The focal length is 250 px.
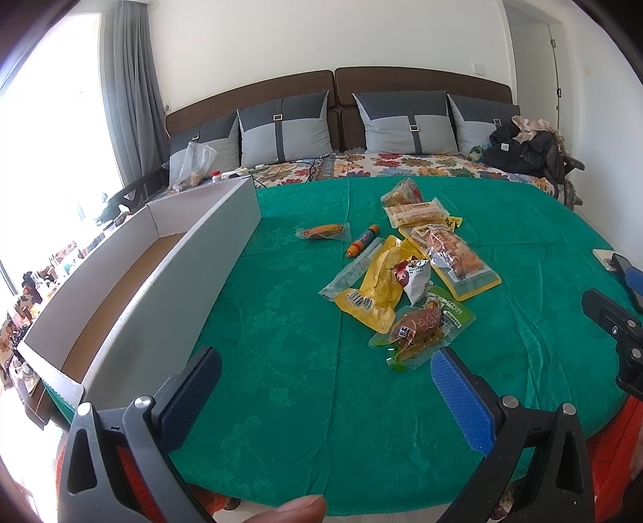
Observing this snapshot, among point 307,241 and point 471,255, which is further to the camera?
point 307,241

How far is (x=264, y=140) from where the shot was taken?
1.251 m

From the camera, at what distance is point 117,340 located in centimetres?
14.4

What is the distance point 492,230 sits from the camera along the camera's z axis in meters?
0.381

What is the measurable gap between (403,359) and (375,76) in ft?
5.292

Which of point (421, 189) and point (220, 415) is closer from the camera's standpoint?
point (220, 415)

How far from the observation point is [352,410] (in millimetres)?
188

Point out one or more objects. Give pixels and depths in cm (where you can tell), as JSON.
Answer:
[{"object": "black jacket", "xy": [523, 149]}, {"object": "green cloth", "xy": [281, 322], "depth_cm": 28.1}, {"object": "grey curtain", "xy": [129, 89]}, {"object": "plastic bag", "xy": [193, 161], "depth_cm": 127.1}, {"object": "long white cardboard box", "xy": [133, 282], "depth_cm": 39.0}]

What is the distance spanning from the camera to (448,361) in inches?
3.65

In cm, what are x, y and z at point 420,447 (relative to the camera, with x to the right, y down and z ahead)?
(7.6, 13.5, 15.1)

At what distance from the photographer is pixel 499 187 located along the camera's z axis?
562 millimetres

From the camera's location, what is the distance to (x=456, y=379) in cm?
8.2

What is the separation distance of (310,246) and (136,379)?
0.318 metres

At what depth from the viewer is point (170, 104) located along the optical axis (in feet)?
4.250

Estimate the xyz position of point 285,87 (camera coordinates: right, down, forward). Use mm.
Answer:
(-242, -1183, 1210)

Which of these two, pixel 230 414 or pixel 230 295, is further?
pixel 230 295

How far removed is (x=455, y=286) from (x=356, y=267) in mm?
129

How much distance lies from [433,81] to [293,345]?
1.709m
